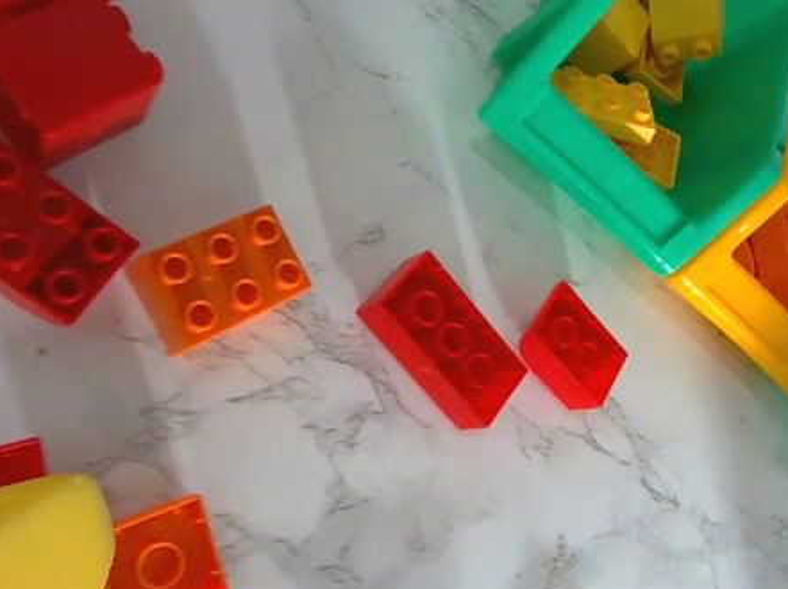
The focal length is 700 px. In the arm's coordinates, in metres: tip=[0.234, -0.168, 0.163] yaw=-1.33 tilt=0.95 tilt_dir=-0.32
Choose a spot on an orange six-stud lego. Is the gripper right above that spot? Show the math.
Orange six-stud lego: pixel (220, 279)
Spot straight below the gripper: (166, 487)
Offset right in the image ≈ 0.004 m
Offset up in the image ≈ 0.064 m
Image right, in the arm's axes = (cos(yaw), sin(yaw)) = (cos(-1.33), sin(-1.33)) = (0.238, -0.971)
Image up, in the arm's axes = (-sin(yaw), cos(yaw)) = (0.971, 0.238)
Move = offset right * image right + offset up * image up = 0.004 * (0.238, -0.971) + 0.064 * (0.971, 0.238) = (0.063, 0.011) m
Goal = tip + move = (0.234, -0.168) + (0.063, 0.011) = (0.297, -0.157) m
Length of the move = sqrt(0.063^2 + 0.011^2) = 0.064 m
Lined up (within 0.02 m)? 0.064 >= 0.02, so no
